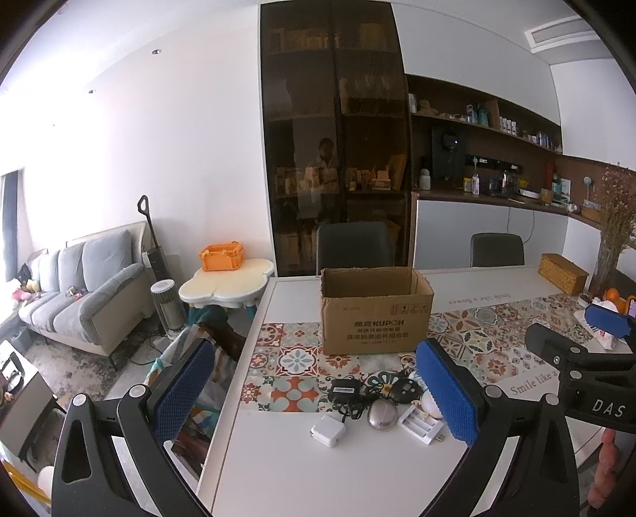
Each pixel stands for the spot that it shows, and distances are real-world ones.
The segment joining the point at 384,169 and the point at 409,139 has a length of 26.8 cm.
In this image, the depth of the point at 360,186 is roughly 140.0 cm.
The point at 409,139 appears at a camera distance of 118.9 cm.
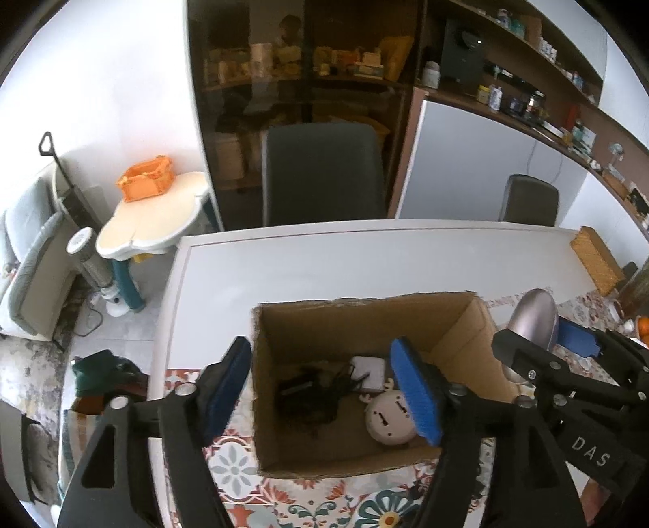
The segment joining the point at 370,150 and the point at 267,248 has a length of 50.0 cm.
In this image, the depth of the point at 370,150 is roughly 72.0 cm.
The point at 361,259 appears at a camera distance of 46.4 cm.
